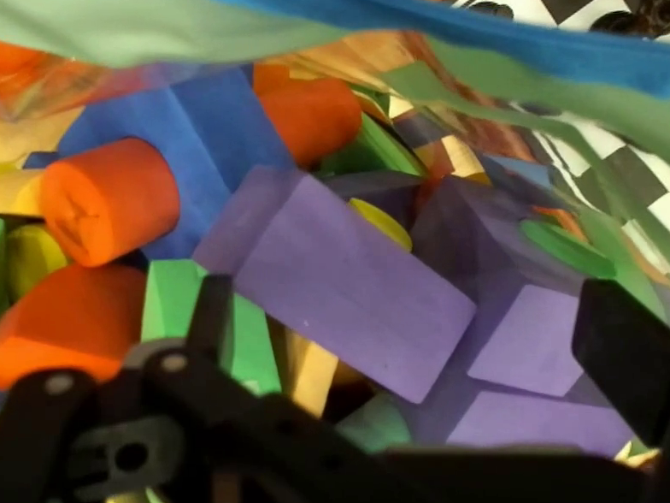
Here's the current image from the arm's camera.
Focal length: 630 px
Estimate how far from the lens the green block at pixel 253,338 is. Roughly is fine.
Answer:
Approx. 20 centimeters
Of the two, the orange cylinder at pixel 111,201 and the spot at pixel 100,494, which is closest to the camera?
Answer:
The spot at pixel 100,494
With the blue block at pixel 206,133 as zero, what's the depth of the spot at pixel 297,109? Roughly is fine.
Answer:
Approx. 7 centimeters
Tell me the distance between the orange cylinder at pixel 111,201 and the green block at pixel 253,338. Roughly is fine.
Answer:
Approx. 6 centimeters
Tell me the distance from the viewpoint to the spot at pixel 132,44. Roughly is fine.
Answer:
Approx. 12 centimeters
